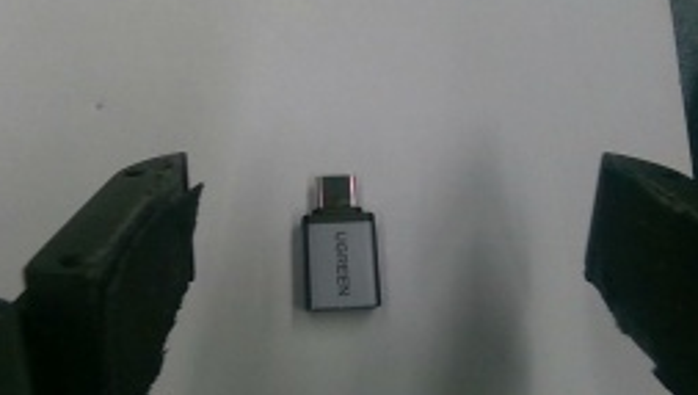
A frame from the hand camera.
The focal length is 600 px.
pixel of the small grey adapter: (340, 258)
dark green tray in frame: No
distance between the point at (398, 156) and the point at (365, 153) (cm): 0.7
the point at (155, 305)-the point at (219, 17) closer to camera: point at (155, 305)
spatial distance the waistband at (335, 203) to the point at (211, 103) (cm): Not visible
